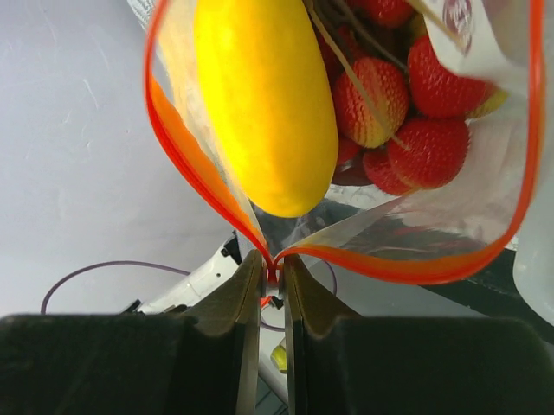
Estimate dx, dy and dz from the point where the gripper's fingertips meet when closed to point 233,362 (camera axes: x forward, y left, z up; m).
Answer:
(-0.098, 0.005, -0.004)

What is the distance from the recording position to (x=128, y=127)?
71.3 centimetres

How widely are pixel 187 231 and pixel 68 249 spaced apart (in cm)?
25.7

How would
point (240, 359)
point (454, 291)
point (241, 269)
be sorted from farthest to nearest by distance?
point (454, 291), point (241, 269), point (240, 359)

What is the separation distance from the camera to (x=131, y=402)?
29mm

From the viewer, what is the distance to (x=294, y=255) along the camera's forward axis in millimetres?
127

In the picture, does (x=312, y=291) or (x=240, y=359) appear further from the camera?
(x=312, y=291)

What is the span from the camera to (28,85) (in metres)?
0.603

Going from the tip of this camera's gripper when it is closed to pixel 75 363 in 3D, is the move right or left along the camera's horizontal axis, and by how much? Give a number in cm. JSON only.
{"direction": "left", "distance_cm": 1.7}

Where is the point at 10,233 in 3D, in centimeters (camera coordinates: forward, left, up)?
(64.1, 50.8, -4.3)

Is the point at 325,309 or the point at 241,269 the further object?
the point at 241,269

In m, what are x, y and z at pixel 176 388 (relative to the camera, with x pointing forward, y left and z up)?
(0.031, 0.009, -0.016)

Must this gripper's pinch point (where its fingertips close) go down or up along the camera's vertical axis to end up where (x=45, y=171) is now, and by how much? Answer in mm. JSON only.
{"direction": "up", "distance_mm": 96}

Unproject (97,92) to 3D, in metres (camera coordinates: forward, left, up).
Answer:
(0.666, 0.356, 0.234)

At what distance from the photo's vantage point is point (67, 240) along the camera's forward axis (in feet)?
2.287

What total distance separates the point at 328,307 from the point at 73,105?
0.733 m

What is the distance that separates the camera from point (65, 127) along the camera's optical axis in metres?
0.649

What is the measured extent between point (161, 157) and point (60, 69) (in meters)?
0.246

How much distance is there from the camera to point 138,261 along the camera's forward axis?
2.606ft

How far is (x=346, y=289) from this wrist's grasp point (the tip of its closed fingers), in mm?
560

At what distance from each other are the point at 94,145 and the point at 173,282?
0.376 meters

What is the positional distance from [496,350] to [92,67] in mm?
783

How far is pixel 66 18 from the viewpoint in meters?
0.611

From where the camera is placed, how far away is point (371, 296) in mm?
614

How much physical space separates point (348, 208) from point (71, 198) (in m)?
0.555

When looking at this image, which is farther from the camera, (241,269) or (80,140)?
(80,140)

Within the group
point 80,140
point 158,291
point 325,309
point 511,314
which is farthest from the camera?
point 158,291
